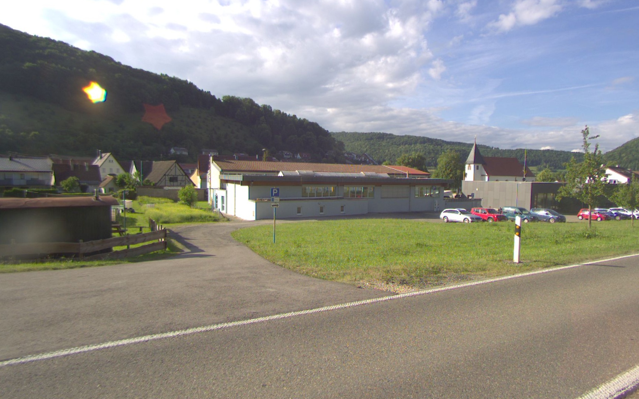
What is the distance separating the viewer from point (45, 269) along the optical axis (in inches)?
333

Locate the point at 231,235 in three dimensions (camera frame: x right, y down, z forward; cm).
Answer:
(-529, 210, 2192)

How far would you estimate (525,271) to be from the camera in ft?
24.0

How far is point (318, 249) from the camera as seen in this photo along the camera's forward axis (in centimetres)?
1254

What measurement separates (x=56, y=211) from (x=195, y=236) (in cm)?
945

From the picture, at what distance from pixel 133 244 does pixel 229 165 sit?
44.5m

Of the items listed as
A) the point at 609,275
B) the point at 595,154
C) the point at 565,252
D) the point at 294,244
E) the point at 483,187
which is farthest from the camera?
the point at 483,187

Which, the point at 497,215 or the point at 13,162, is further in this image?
the point at 13,162

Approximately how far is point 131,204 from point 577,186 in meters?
58.0

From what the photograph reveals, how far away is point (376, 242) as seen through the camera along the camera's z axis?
50.9 feet

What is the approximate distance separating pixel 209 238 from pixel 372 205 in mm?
33516

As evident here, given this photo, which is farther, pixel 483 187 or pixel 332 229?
pixel 483 187

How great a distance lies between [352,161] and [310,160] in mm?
10092

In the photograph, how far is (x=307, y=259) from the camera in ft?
34.8

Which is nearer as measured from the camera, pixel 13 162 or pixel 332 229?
pixel 332 229

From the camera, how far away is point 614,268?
7.88 metres

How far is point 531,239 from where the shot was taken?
656 inches

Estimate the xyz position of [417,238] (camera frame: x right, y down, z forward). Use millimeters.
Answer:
(4645, 1774, 17112)

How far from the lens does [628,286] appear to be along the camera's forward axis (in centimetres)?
624

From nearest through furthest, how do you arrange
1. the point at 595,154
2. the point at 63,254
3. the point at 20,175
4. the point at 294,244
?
the point at 63,254, the point at 294,244, the point at 595,154, the point at 20,175

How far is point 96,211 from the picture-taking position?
42.1 feet

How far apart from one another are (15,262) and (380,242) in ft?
39.8

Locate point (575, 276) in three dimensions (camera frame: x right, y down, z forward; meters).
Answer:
(4.88, 1.42, 6.91)
